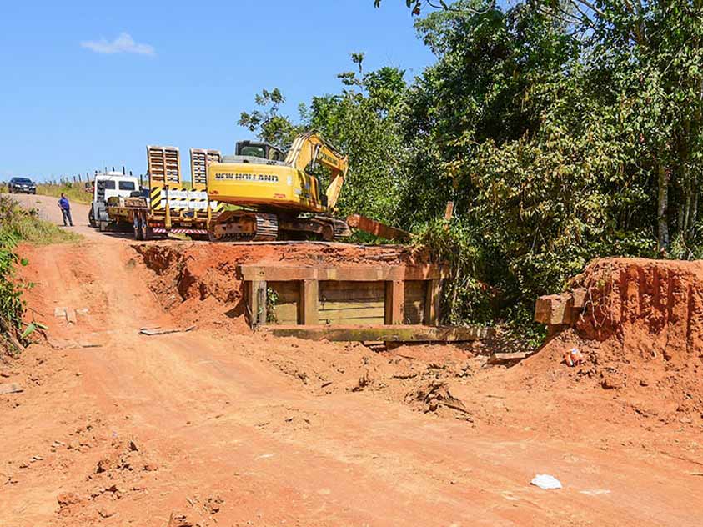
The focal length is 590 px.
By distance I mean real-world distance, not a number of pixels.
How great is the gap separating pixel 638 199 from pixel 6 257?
33.8 ft

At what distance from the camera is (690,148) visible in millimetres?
9829

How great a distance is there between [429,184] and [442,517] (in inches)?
454

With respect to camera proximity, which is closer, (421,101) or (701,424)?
(701,424)

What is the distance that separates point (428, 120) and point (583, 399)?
36.0 ft

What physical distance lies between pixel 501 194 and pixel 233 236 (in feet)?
25.8

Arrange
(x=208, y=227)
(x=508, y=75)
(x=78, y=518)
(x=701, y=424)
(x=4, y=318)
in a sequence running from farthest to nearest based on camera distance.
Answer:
(x=208, y=227) → (x=508, y=75) → (x=4, y=318) → (x=701, y=424) → (x=78, y=518)

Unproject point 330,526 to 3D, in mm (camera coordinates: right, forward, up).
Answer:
(-131, 3680, -1649)

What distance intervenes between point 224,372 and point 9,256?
3729mm

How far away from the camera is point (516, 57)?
13.1 meters

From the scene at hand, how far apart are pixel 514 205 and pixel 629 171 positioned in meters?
2.36

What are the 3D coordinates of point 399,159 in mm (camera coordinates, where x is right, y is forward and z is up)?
(1595, 19454, 3433)

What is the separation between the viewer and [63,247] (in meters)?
14.9

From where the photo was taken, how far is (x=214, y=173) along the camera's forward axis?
13267 millimetres

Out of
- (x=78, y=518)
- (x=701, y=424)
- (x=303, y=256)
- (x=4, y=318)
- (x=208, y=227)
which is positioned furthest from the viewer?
(x=208, y=227)

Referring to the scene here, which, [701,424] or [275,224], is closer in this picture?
[701,424]

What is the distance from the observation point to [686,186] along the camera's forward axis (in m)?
10.0

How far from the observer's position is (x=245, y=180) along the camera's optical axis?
13240 mm

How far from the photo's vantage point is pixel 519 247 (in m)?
10.1

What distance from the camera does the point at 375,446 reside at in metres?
5.14

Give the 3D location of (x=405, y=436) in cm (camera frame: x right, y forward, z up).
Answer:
(50, 540, -159)

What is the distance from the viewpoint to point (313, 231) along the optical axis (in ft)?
50.4

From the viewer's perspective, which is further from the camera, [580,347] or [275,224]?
[275,224]
